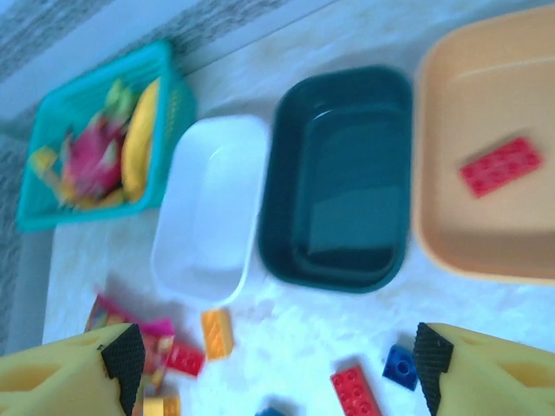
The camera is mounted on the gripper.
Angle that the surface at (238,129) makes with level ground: 74 degrees
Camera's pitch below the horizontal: 58 degrees
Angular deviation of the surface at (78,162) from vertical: 71 degrees
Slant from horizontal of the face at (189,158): 84 degrees
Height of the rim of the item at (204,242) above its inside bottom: 6.4 cm
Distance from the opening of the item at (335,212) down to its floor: 6.2 cm
